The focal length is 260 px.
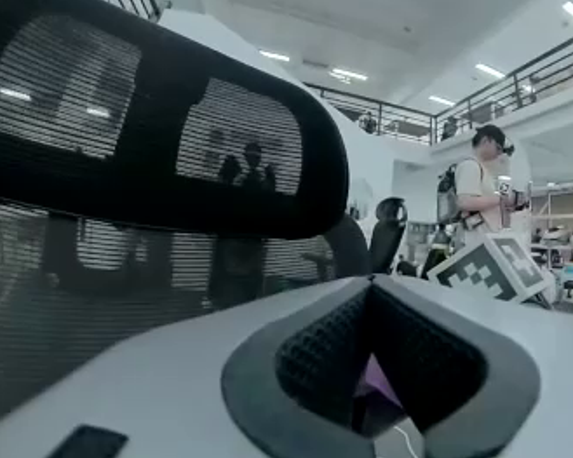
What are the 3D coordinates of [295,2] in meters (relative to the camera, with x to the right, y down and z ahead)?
(-0.123, -4.428, 4.086)

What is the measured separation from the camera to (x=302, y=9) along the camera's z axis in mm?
4235

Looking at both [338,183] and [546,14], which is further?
[546,14]

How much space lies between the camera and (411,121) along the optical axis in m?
4.638

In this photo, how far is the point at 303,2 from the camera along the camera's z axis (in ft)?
13.246

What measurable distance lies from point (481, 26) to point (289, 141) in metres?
5.844

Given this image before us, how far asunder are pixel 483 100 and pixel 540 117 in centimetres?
162.0

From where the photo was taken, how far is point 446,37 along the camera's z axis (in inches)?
145.11

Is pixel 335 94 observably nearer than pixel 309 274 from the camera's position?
No

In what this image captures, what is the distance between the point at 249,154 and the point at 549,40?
6494 millimetres

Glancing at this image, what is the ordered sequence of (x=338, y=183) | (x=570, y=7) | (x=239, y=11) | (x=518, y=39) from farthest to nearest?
(x=239, y=11), (x=518, y=39), (x=570, y=7), (x=338, y=183)

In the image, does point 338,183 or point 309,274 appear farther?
point 309,274

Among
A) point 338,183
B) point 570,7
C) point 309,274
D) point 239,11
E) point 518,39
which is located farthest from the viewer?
point 239,11

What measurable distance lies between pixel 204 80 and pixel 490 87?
510.5 centimetres

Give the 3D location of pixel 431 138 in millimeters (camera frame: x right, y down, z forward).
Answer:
(2950, -1804, 4632)

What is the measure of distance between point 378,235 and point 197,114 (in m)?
1.300

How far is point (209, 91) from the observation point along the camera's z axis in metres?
0.198

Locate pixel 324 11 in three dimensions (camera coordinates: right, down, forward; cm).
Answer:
(51.1, -432.8, 412.1)

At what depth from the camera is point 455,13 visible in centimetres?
302.8

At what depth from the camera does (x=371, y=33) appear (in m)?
4.357

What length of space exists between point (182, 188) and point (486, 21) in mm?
5874

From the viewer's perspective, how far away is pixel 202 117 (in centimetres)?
20.1

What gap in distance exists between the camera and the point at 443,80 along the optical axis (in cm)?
497.7
